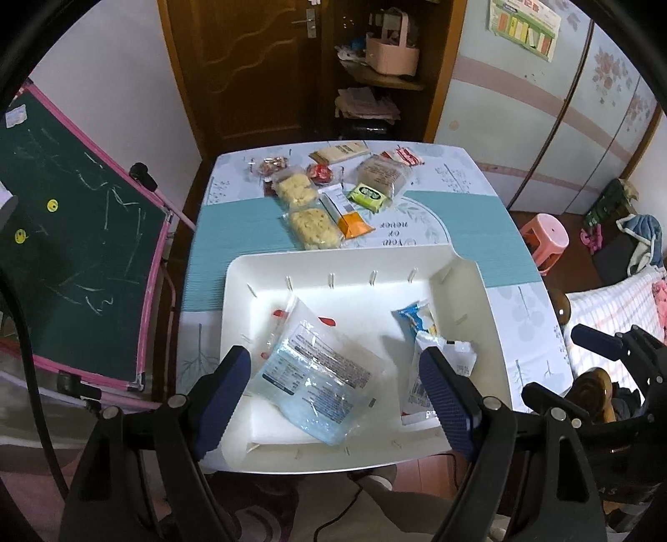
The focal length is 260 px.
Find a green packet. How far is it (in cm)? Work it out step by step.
Location: (366, 196)
Edge pixels: (351, 189), (384, 206)
Span in pixels = √((384 - 351)² + (206 - 189)²) = 37 px
Physical span ≈ 6.7 cm
Distance from the camera = focal length · physical span / span in pixels = 260 · 6.7 / 37 = 47.1 cm
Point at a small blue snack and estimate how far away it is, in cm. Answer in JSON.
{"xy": [416, 317], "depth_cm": 32.5}
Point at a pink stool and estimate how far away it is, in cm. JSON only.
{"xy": [545, 242], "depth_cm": 92.3}
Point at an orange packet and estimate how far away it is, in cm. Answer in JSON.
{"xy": [354, 221], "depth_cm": 41.0}
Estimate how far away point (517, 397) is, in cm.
28.8
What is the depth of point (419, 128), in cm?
91.8
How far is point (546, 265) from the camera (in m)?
1.117
